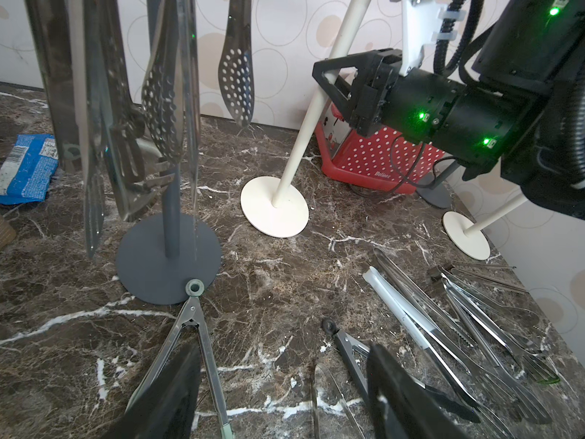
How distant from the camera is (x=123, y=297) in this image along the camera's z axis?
0.991 feet

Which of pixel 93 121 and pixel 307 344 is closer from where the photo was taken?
pixel 93 121

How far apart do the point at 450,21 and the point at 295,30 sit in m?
0.375

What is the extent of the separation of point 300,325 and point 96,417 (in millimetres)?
249

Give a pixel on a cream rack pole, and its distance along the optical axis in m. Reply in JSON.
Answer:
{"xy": [304, 141], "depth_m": 0.368}

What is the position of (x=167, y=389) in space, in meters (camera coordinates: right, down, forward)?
(-0.036, 0.046, 0.069)

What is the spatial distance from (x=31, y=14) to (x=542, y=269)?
0.973m

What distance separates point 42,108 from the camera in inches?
16.06

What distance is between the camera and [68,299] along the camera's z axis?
0.280 meters

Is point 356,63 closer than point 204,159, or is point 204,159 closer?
point 356,63

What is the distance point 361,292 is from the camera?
444 millimetres

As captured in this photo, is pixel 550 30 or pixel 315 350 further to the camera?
pixel 315 350

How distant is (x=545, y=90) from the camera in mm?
193

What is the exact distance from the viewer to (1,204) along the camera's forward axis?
1.000ft

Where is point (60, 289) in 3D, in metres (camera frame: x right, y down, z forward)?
(-0.280, 0.079, 0.282)

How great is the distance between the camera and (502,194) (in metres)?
0.737

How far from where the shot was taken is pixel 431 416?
6.4 cm

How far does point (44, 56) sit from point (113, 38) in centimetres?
4.7
